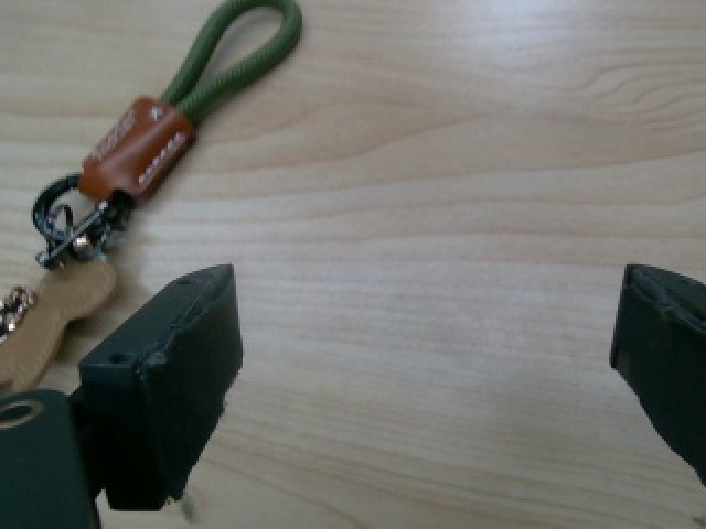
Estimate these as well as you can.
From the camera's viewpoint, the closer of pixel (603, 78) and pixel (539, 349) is pixel (539, 349).
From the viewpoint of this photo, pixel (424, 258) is 14.6 cm away.
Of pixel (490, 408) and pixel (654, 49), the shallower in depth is pixel (490, 408).
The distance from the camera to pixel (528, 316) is 13.6 cm.
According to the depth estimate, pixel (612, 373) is 12.7 cm from the camera.
